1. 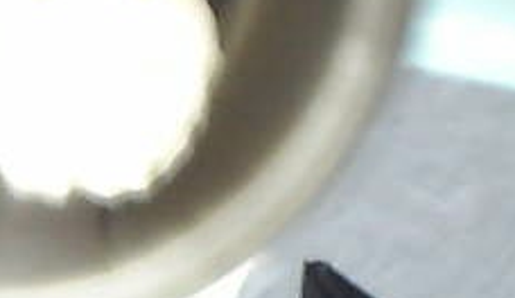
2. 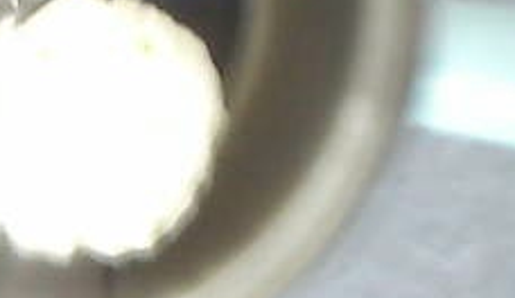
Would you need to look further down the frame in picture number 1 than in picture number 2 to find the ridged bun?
no
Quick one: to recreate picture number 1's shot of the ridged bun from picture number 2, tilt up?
no
